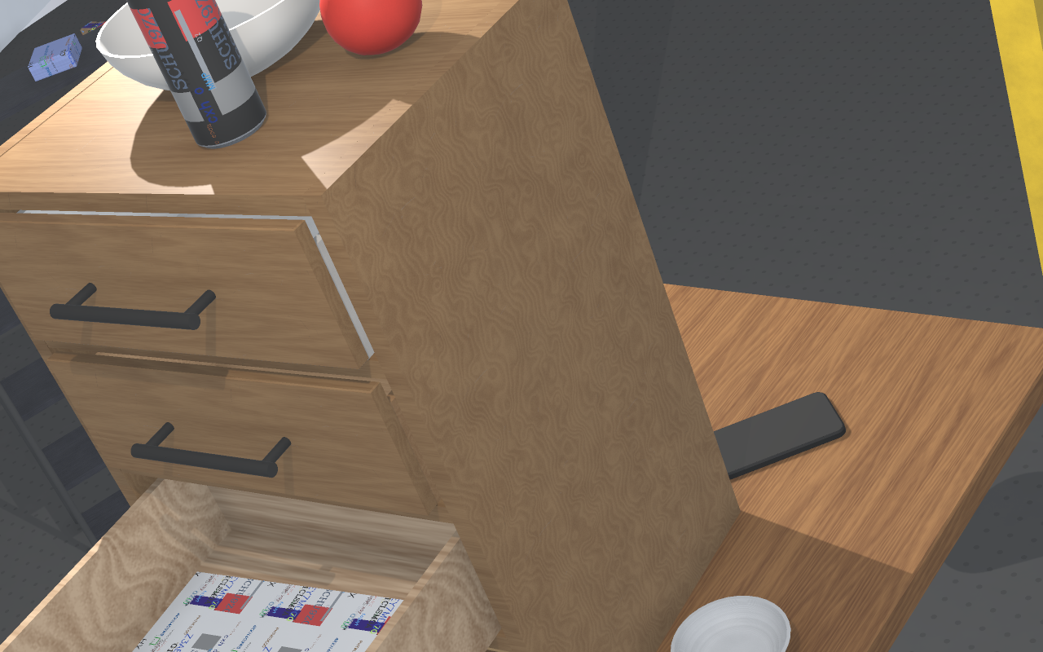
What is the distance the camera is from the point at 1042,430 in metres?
2.632

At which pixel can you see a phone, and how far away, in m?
(778, 433), 1.562 m

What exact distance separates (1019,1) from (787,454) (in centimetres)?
126.0

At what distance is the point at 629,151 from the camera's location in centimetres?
384.5

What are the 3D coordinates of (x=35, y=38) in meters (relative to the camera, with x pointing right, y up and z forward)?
(-1.746, 1.032, 6.032)

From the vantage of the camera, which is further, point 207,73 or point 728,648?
point 728,648

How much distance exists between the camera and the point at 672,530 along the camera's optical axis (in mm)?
1407

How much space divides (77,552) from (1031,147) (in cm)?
190.3

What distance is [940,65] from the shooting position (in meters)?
3.696

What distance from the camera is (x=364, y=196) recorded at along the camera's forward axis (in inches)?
41.99

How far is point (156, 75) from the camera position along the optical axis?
47.04 inches

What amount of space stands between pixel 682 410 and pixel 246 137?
46.2cm

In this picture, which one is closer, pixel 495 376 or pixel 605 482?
pixel 495 376

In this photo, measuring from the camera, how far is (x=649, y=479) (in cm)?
137.2

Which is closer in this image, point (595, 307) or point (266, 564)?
point (595, 307)

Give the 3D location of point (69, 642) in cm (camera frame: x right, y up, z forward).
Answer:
(-35.8, -25.1, 133.1)

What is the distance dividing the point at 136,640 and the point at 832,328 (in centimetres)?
74.2

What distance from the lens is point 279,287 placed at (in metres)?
1.094
